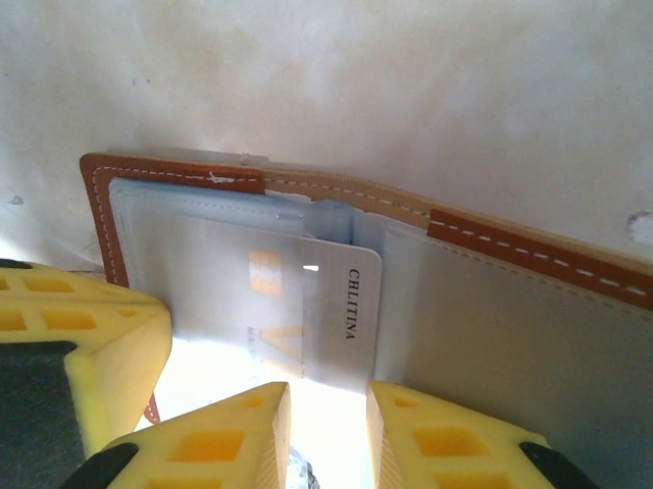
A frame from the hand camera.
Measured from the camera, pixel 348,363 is 0.095 m away.
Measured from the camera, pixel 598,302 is 0.064 m away.
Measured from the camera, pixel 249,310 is 0.101 m away.
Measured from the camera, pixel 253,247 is 0.094 m away.
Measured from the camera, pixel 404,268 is 0.080 m away.
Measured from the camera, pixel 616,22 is 0.064 m away.
